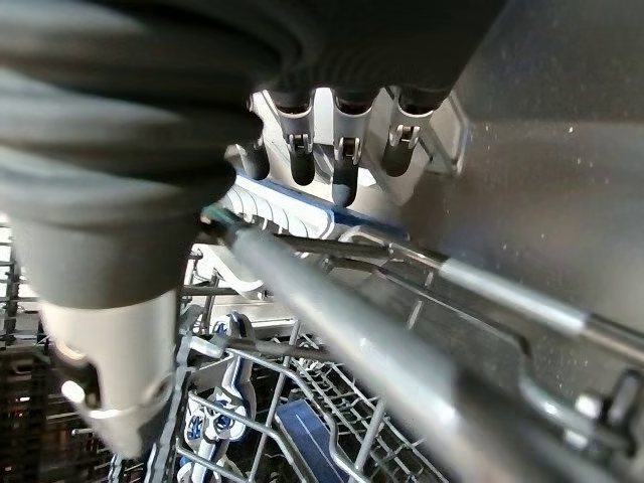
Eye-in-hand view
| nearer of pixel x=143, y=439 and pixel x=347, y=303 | Pixel x=347, y=303 |
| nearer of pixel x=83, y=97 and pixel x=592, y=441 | Pixel x=83, y=97 |
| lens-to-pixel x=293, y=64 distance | 6.1 cm |
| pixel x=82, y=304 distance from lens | 6.5 cm |
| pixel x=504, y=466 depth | 5.0 cm |
